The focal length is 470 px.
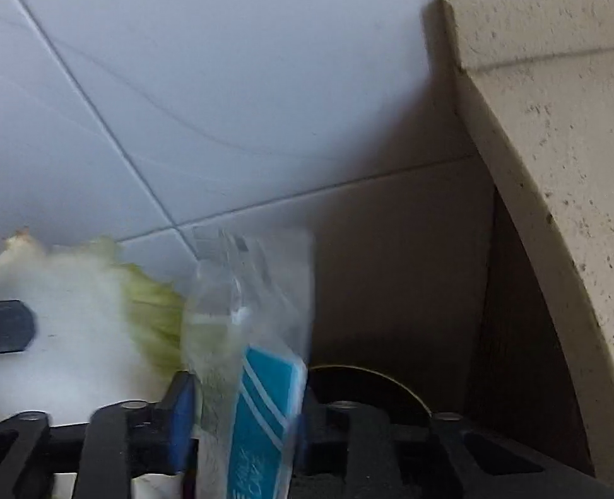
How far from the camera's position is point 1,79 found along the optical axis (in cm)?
20.3

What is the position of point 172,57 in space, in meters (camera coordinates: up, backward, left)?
(0.097, -0.214, 0.064)

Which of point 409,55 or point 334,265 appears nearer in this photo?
point 409,55

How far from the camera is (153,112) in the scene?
237mm

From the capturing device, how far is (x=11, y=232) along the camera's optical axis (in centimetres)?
29.0

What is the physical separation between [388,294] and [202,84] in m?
0.224

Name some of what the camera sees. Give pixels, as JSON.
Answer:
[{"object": "cabbage leaf", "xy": [77, 316]}, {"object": "bin", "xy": [361, 376]}]

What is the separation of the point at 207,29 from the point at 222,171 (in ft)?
0.296

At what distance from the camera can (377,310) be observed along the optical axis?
0.394 metres

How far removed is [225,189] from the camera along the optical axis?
28.4 cm

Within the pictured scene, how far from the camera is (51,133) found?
9.31 inches

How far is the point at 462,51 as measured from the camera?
20.9cm

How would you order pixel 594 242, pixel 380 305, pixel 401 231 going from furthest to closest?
pixel 380 305 → pixel 401 231 → pixel 594 242

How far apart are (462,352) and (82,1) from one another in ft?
1.445

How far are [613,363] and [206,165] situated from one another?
230 mm

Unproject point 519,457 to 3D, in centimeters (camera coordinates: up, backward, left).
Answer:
(-3.5, -7.1, -3.9)

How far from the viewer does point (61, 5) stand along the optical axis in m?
0.181

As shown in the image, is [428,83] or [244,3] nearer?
[244,3]
